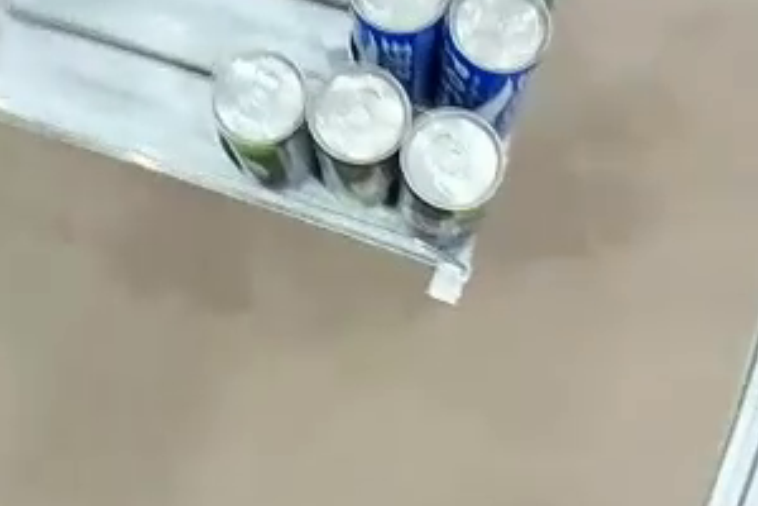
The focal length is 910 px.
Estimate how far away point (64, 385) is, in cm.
58.0
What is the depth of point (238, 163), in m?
0.53
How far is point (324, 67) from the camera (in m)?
0.57
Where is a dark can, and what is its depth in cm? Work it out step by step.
Location: (362, 104)
Opposite edges: (310, 122), (401, 143)
Span in pixels = √((401 − 310)² + (143 − 122)²) = 93 px
True span ≈ 4.7 cm
Distance from the camera = focal length × true span ÷ span in pixels = 910 × 4.7 ÷ 93 = 46.0 cm
